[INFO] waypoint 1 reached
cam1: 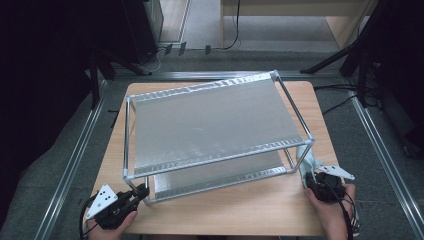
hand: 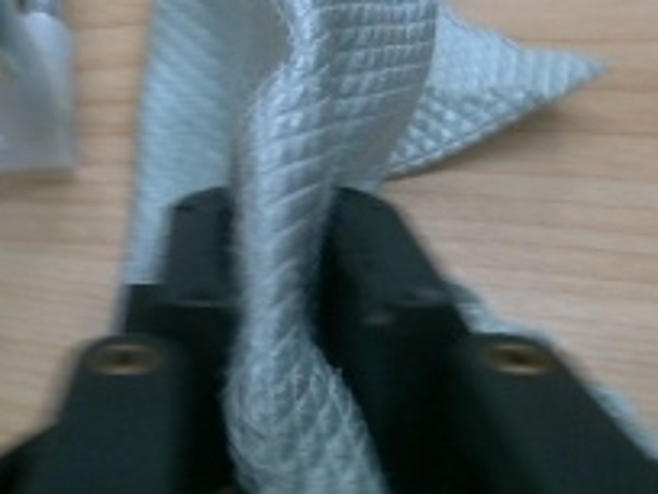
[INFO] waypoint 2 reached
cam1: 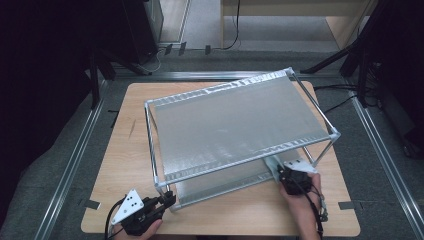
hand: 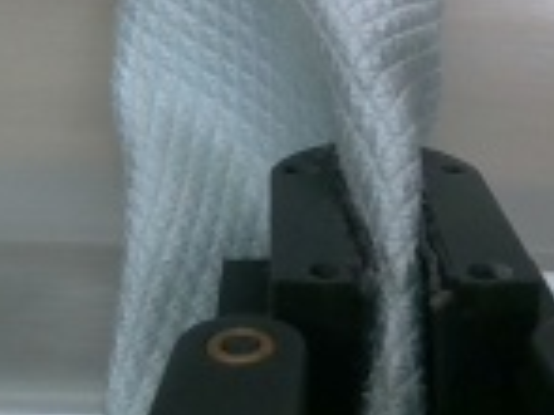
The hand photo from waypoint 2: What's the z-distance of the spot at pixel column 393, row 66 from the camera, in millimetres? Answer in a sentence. The spot at pixel column 393, row 66 sits 95 millimetres from the camera.
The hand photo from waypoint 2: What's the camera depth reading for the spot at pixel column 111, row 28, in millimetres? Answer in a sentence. Looking through the camera, the spot at pixel column 111, row 28 is about 137 millimetres away.
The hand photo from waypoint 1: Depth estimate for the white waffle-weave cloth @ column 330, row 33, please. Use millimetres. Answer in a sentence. Measured from the camera, the white waffle-weave cloth @ column 330, row 33 is 90 millimetres away.
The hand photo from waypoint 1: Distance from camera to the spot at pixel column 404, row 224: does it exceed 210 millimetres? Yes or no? No.
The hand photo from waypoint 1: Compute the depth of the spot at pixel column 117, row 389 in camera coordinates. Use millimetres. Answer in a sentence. The spot at pixel column 117, row 389 lies at roughly 64 millimetres from the camera.
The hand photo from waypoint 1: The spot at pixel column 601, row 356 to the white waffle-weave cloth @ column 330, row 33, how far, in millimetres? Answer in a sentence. The real-world distance between the spot at pixel column 601, row 356 and the white waffle-weave cloth @ column 330, row 33 is approximately 68 millimetres.
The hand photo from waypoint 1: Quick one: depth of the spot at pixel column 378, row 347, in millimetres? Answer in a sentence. Seen from the camera, the spot at pixel column 378, row 347 lies at a depth of 76 millimetres.
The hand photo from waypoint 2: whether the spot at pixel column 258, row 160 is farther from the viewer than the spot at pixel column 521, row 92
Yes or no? No.
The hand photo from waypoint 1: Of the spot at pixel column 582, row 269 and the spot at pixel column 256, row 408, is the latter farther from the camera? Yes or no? No.
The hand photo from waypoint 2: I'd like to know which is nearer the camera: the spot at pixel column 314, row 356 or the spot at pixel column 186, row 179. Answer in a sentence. Weighing the spot at pixel column 314, row 356 against the spot at pixel column 186, row 179 for camera distance, the nearer is the spot at pixel column 314, row 356.
